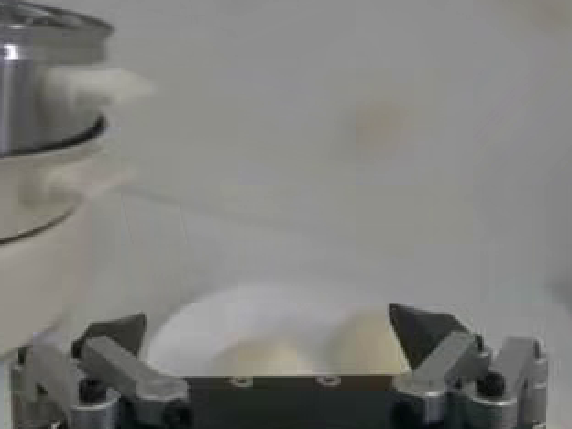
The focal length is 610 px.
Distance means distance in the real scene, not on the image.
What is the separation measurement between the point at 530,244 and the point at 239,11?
0.431 meters

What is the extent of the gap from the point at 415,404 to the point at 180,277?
0.461 m

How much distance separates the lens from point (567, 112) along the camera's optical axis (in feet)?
2.238

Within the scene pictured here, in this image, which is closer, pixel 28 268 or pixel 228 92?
pixel 28 268

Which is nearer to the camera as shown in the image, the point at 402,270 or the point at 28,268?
the point at 28,268

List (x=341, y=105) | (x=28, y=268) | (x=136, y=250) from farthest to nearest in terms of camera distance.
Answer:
(x=341, y=105)
(x=136, y=250)
(x=28, y=268)

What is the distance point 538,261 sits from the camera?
733 mm

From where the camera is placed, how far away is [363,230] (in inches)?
28.68

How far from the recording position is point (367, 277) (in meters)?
0.744

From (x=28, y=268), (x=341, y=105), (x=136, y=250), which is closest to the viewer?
(x=28, y=268)

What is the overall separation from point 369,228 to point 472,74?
20.8cm

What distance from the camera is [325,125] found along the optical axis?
0.695m

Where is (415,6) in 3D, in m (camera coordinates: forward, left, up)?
(0.654, -0.139, 0.226)

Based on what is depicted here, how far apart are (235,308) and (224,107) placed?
0.271 m

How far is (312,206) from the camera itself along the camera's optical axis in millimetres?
722

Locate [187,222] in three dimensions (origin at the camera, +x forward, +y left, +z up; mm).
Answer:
(728, 120, -10)

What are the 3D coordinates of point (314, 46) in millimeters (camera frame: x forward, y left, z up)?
(670, -31, 187)

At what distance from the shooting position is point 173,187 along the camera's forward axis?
2.366 feet

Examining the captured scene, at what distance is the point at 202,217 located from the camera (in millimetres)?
730

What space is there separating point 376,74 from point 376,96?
0.080ft

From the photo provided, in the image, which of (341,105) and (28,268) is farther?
(341,105)

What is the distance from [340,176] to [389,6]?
0.647ft

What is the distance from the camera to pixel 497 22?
25.86 inches
